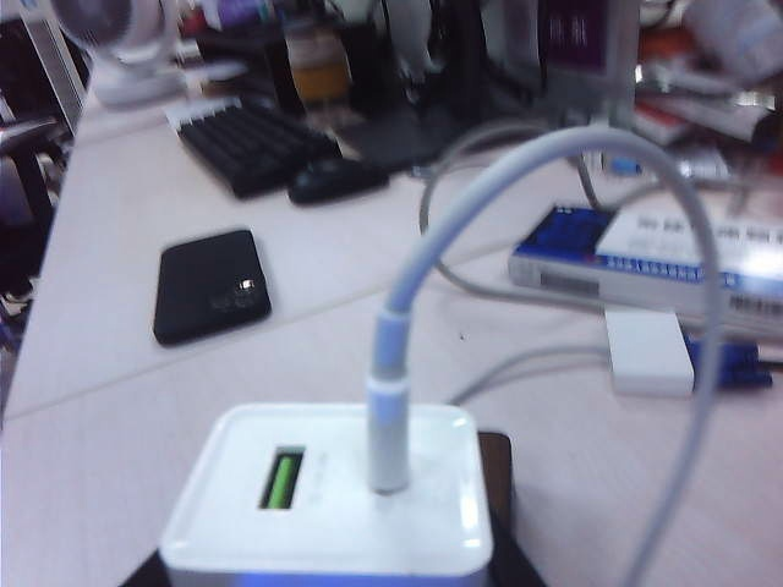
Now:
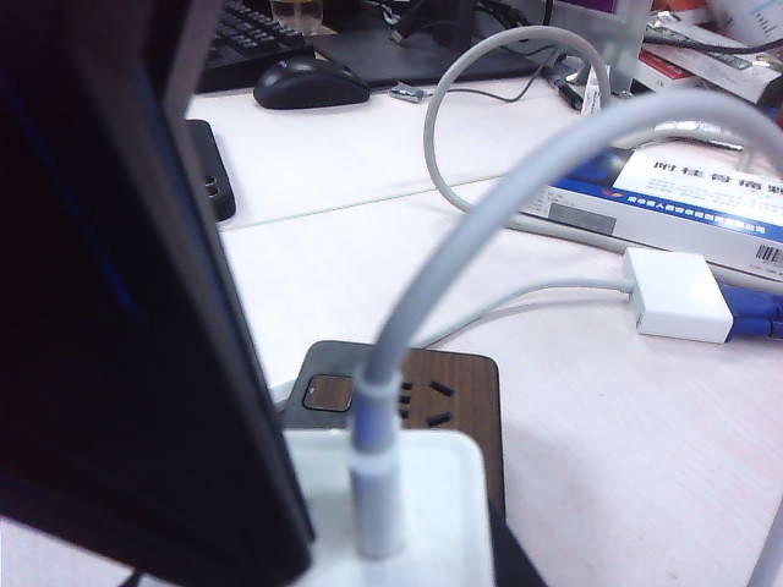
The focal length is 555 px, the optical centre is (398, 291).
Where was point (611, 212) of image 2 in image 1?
[593, 277]
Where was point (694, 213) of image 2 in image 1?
[668, 271]
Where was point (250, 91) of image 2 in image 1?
[285, 192]
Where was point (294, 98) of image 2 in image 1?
[321, 193]
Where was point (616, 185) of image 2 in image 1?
[597, 250]
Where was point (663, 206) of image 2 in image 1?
[640, 267]
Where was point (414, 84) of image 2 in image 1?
[428, 166]
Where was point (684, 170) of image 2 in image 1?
[665, 227]
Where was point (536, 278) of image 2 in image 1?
[526, 347]
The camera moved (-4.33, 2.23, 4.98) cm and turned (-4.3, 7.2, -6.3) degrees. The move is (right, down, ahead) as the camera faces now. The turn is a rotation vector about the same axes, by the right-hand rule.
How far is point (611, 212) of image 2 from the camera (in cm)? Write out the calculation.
In image 1: (593, 277)
Lens distortion: small
Corrected for the turn = (593, 277) rotated by (4.3, -7.2, 6.3) degrees = (521, 254)
Disparity in x = 521 - 611 = -90 px
Pixels from centre = 521 - 398 = 123 px
Depth = (focal length * move right - pixels from centre * move ahead) / disparity = (555 * (-4.33) - 123 * 4.98) / (-90) = (-2403.15 - 612.54) / (-90) = -3015.69 / (-90) = 33.5 cm
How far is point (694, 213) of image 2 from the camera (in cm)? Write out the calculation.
In image 1: (668, 271)
Lens distortion: small
Corrected for the turn = (668, 271) rotated by (4.3, -7.2, 6.3) degrees = (590, 256)
Disparity in x = 590 - 694 = -104 px
Pixels from centre = 590 - 398 = 192 px
Depth = (focal length * move right - pixels from centre * move ahead) / disparity = (555 * (-4.33) - 192 * 4.98) / (-104) = (-2403.15 - 956.16) / (-104) = -3359.31 / (-104) = 32.3 cm
